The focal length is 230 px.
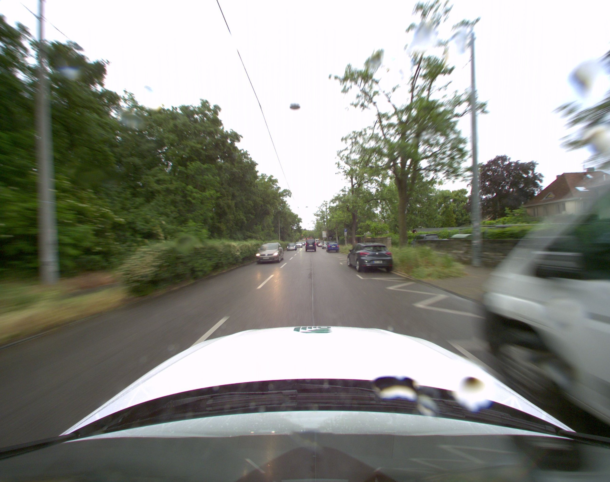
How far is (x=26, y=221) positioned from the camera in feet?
29.8

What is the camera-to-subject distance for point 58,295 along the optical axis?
16.5 ft

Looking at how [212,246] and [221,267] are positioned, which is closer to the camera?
[212,246]

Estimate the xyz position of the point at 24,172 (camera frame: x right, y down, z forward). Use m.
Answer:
(-13.28, -3.10, 10.63)

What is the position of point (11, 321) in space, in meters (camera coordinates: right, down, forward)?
(-5.34, 1.46, 4.09)

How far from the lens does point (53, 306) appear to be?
15.5 feet

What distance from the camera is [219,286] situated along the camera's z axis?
8282mm

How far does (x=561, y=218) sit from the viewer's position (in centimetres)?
189

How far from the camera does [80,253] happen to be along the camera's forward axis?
33.9 feet

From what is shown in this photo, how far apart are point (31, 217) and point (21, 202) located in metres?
0.85

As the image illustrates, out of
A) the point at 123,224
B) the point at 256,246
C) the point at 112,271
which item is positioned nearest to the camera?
the point at 112,271

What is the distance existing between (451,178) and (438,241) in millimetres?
4067

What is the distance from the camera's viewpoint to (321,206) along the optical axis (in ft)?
232

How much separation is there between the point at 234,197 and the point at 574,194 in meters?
42.0

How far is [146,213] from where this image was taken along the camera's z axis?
52.5 feet

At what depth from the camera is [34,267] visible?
398 inches

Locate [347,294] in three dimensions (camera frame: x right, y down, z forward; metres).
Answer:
(1.13, 1.57, 6.66)

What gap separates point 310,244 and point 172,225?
61.6 ft

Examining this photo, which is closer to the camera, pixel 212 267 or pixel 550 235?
pixel 550 235

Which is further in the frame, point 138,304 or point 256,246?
point 256,246

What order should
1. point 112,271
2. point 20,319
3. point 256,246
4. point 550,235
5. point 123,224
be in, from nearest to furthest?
point 550,235, point 20,319, point 112,271, point 123,224, point 256,246

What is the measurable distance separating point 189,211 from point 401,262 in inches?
787

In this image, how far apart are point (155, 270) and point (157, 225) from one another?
10.7 m
